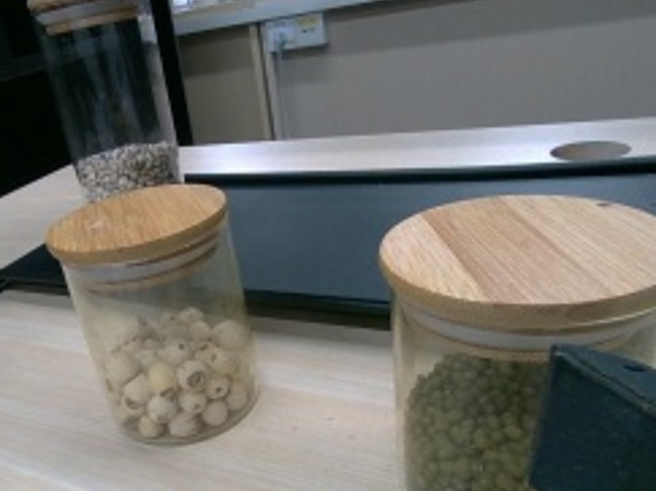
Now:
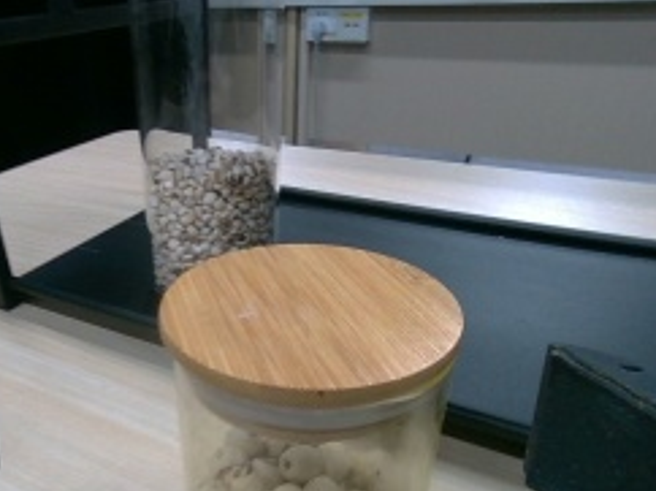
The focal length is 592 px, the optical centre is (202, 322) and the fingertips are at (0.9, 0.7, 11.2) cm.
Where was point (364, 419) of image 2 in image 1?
[157, 269]
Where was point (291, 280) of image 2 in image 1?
[131, 205]
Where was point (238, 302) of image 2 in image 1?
[94, 220]
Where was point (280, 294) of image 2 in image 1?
[121, 212]
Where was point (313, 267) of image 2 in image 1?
[149, 197]
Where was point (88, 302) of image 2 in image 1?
[53, 281]
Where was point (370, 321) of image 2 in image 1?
[165, 215]
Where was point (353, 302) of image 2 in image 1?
[161, 208]
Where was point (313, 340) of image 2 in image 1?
[128, 229]
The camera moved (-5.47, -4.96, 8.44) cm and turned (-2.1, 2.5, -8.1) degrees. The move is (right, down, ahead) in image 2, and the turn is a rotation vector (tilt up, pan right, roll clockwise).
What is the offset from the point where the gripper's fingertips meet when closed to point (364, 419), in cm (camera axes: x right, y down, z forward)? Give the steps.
Match in image 1: (157, 269)
Lens distortion: small
Corrected for the turn = (157, 269) rotated by (2.1, -2.5, 8.1) degrees = (140, 239)
Disparity in x = 140 - 364 = -224 px
Pixels from centre = 140 - 202 = -62 px
Depth = (focal length × move right - pixels from centre × move ahead) / disparity = (592 × (-5.47) - (-62) × 8.44) / (-224) = (-3238.24 - (-523.28)) / (-224) = -2714.96 / (-224) = 12.1 cm
Right of the camera = (x - centre x) × depth / focal length = (364 - 202) × 12.1 / 592 = 3.3 cm
Down from the camera = (y - centre y) × depth / focal length = (419 - 322) × 12.1 / 592 = 2.0 cm
Offset = (right, down, depth) - fingertips = (3.3, 2.0, 12.1) - (0.9, 0.7, 11.2) = (2.4, 1.3, 0.9) cm
Between the fingers? maybe
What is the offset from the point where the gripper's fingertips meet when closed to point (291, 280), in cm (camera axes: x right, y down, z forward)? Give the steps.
Match in image 1: (131, 205)
Lens distortion: small
Corrected for the turn = (131, 205) rotated by (2.1, -2.5, 8.1) degrees = (123, 171)
Disparity in x = 123 - 291 = -168 px
Pixels from centre = 123 - 202 = -79 px
Depth = (focal length × move right - pixels from centre × move ahead) / disparity = (592 × (-5.47) - (-79) × 8.44) / (-168) = (-3238.24 - (-666.76)) / (-168) = -2571.48 / (-168) = 15.3 cm
Right of the camera = (x - centre x) × depth / focal length = (291 - 202) × 15.3 / 592 = 2.3 cm
Down from the camera = (y - centre y) × depth / focal length = (280 - 322) × 15.3 / 592 = -1.1 cm
Offset = (right, down, depth) - fingertips = (2.3, -1.1, 15.3) - (0.9, 0.7, 11.2) = (1.4, -1.8, 4.1) cm
Between the fingers? no
